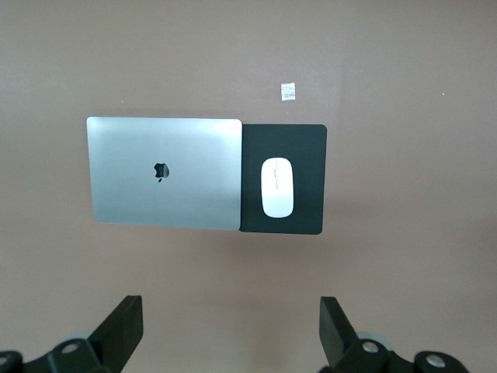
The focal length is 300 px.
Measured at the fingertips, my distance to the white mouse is 40.5 centimetres.
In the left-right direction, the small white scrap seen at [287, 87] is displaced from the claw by 7.5 centimetres right.
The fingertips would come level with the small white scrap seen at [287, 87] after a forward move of 38.6 centimetres.
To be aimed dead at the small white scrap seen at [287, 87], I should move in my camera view up.
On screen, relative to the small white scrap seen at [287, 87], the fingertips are lower.
